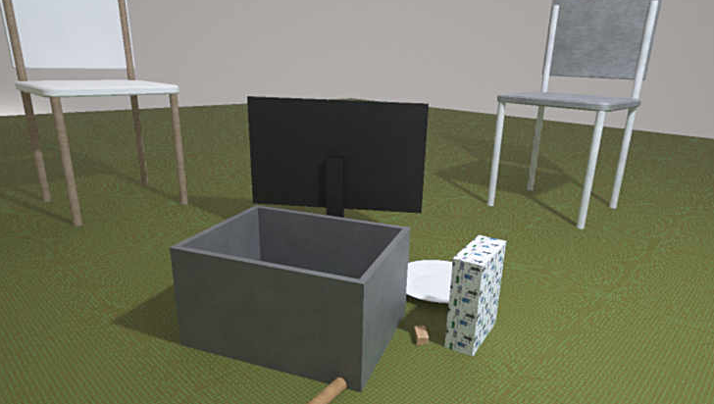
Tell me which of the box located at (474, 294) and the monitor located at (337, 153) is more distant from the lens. The monitor.
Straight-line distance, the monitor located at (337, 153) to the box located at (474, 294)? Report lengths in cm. 73.3 cm.
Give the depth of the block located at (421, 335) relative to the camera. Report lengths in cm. 97.9 cm.
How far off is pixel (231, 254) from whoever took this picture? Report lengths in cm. 108.2 cm.
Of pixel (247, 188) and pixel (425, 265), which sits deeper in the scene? Pixel (247, 188).
